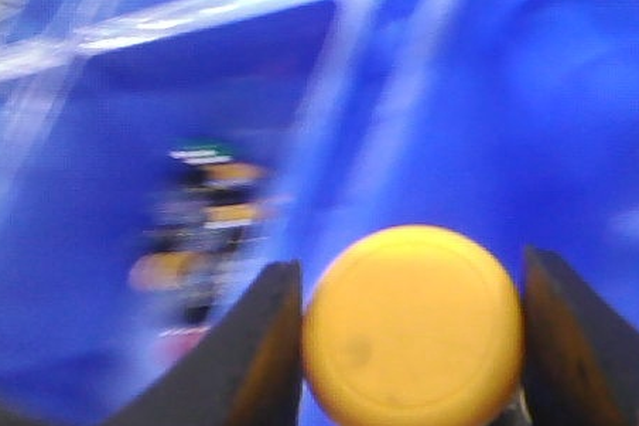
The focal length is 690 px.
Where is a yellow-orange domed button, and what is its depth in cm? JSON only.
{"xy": [413, 321], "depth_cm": 10.7}
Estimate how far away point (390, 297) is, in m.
0.109
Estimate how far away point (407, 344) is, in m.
0.105
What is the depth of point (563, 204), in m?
0.320
